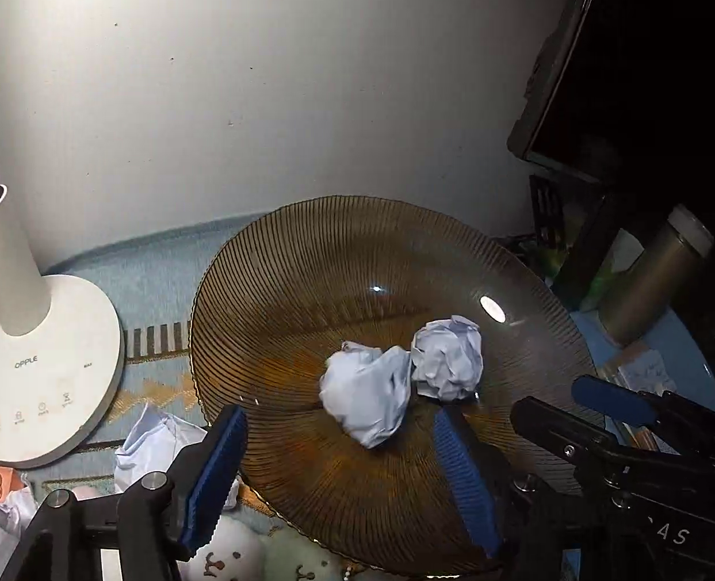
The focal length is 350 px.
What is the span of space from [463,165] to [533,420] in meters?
0.292

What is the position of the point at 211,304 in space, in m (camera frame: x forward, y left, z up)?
(0.181, 0.079, -0.007)

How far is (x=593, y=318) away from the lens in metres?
0.406

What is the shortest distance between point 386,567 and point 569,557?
18.9cm

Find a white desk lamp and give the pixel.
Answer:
[31,373]

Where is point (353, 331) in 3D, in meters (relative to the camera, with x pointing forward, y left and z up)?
(0.276, 0.003, -0.032)

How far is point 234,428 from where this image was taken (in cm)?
9.7

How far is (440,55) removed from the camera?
0.252 m

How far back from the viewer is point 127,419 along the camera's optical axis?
0.177m

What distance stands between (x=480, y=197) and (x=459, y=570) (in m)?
0.382

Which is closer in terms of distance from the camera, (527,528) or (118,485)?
(527,528)

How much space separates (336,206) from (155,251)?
16.1 cm

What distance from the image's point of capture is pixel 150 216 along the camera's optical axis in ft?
0.835

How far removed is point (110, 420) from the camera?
0.564ft

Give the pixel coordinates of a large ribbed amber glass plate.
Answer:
(319, 281)

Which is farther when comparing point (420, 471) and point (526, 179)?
point (526, 179)

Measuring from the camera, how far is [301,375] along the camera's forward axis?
0.233 m

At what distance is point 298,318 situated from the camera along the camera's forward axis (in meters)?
0.258

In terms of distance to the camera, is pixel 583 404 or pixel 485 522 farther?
pixel 583 404
